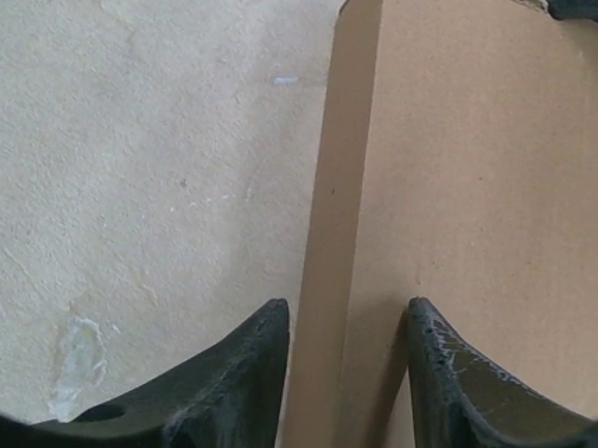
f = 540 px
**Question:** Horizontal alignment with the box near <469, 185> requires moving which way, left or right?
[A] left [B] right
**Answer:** [B]

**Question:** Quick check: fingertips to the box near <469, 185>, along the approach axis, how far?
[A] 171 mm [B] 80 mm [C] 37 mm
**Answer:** [C]

